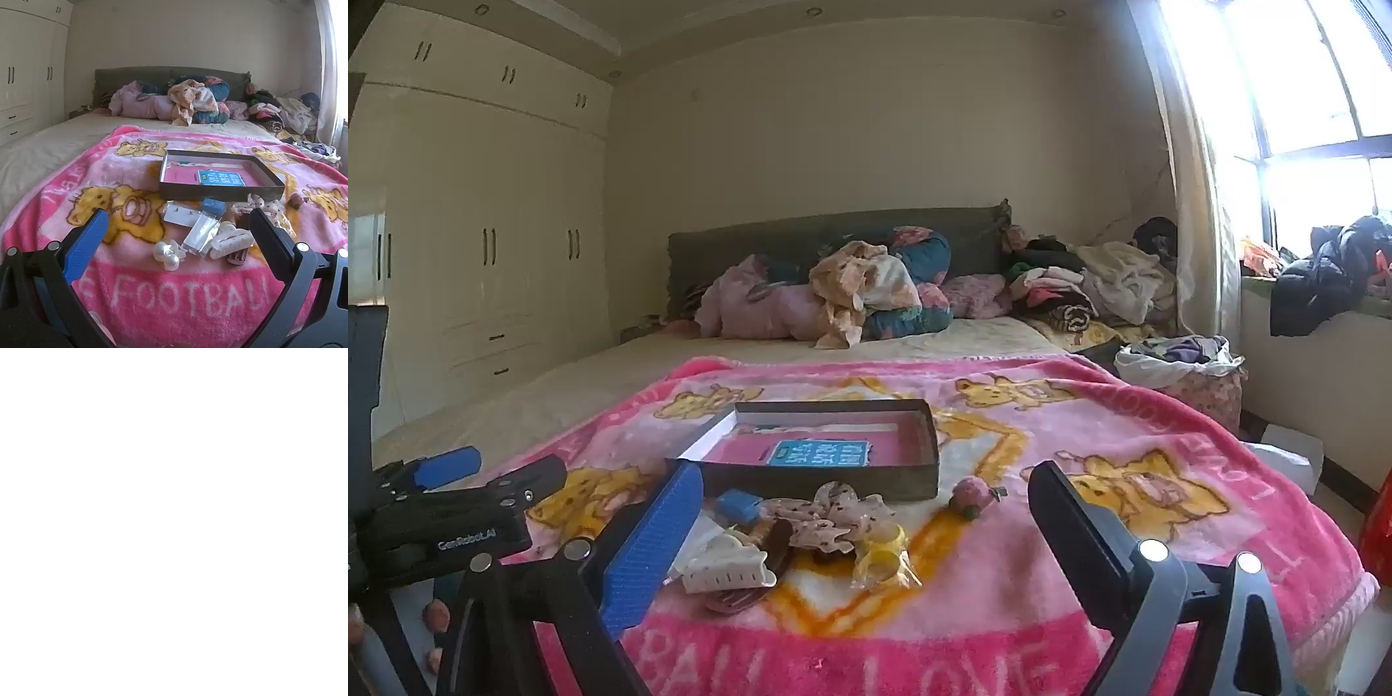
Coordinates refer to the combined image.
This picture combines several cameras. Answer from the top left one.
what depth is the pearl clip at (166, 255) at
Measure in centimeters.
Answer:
approximately 20.7 centimeters
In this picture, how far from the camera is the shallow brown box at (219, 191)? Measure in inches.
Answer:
approximately 13.8 inches
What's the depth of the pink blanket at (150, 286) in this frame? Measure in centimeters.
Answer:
approximately 18.3 centimeters
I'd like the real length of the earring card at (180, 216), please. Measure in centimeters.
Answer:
approximately 6.2 centimeters
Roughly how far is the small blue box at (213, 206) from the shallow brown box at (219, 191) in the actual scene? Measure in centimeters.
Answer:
approximately 5.5 centimeters
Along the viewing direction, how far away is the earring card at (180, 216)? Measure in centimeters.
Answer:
approximately 29.7 centimeters
